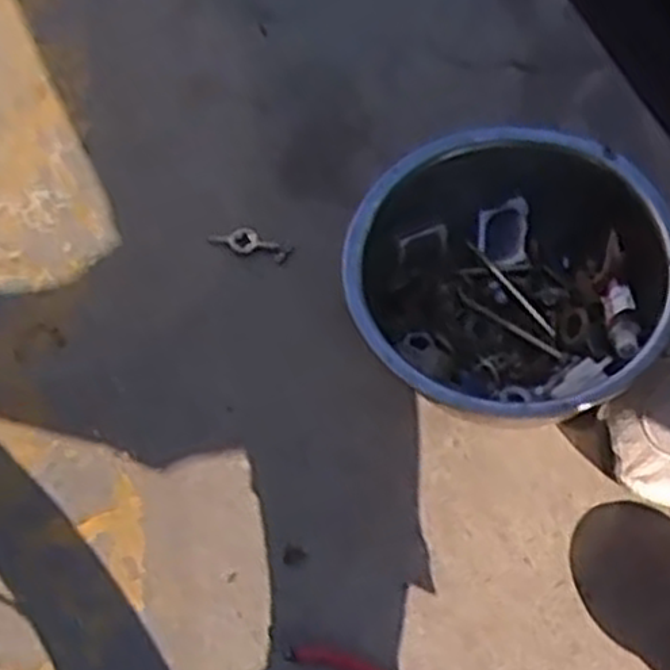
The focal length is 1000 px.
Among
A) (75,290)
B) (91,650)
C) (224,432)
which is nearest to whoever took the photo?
(91,650)

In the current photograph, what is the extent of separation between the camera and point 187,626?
541mm

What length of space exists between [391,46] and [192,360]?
297mm

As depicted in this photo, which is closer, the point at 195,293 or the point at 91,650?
the point at 91,650

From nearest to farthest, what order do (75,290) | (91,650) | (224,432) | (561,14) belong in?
(91,650), (224,432), (75,290), (561,14)

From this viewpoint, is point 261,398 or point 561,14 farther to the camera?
point 561,14

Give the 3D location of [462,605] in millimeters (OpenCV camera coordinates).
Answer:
(70, 149, 533)

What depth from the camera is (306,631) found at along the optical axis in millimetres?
531

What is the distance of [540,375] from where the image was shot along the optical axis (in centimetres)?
55.5

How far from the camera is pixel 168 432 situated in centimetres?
60.4

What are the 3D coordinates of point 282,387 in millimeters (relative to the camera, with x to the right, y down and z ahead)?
(-31, 33, 615)

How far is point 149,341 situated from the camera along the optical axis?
2.092 ft

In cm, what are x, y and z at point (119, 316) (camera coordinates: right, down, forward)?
(-13.4, -1.0, 64.9)

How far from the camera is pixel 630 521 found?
0.549 m

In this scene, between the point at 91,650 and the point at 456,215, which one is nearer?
the point at 91,650

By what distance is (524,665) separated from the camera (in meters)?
0.513

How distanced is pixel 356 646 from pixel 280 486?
10.6 centimetres

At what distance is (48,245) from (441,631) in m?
0.365

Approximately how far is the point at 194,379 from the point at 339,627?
0.180m

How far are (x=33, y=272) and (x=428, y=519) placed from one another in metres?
0.306

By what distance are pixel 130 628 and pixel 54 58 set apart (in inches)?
16.98

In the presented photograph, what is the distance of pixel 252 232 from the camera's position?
0.671 metres

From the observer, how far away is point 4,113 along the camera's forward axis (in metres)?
0.755
